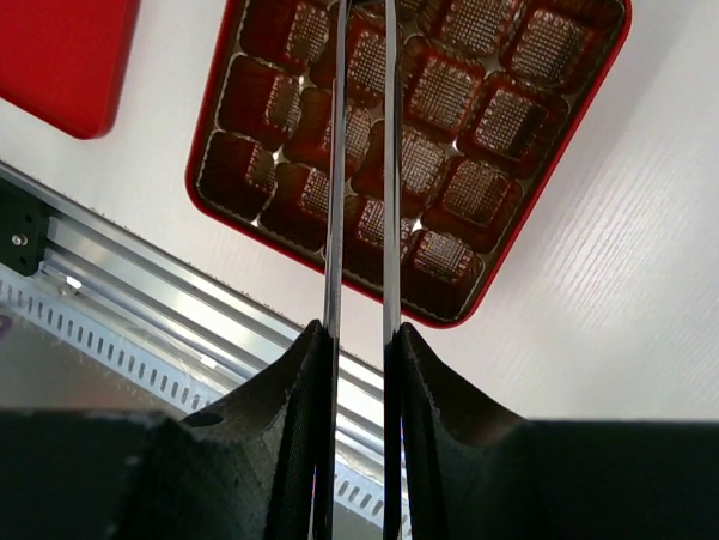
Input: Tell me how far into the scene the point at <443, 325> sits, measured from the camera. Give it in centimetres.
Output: I'd say 25.5 centimetres.
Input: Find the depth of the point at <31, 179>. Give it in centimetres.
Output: I'd estimate 38.5 centimetres.
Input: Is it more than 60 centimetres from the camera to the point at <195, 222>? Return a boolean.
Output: false
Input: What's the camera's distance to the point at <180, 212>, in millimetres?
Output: It's roughly 351 millimetres from the lens.
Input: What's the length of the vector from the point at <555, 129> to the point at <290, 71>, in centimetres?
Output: They're about 15.0 centimetres apart.
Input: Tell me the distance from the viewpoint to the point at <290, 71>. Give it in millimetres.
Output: 270 millimetres.
